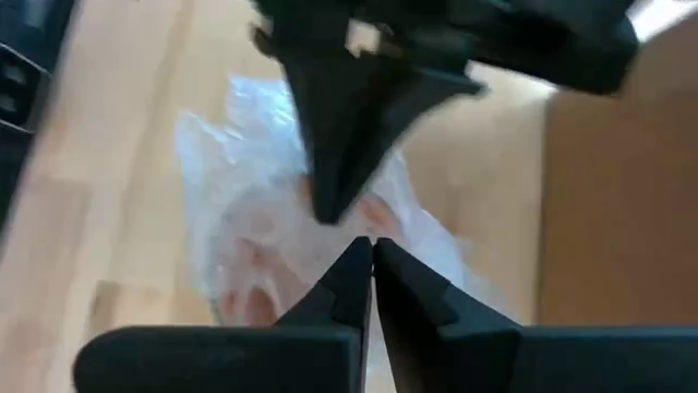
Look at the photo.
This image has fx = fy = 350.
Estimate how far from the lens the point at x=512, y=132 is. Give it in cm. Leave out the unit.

28.6

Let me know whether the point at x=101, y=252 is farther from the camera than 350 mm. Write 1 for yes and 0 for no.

0

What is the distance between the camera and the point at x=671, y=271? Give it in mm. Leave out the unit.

198

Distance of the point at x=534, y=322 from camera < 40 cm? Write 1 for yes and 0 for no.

1

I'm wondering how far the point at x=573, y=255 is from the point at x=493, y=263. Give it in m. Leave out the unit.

0.058

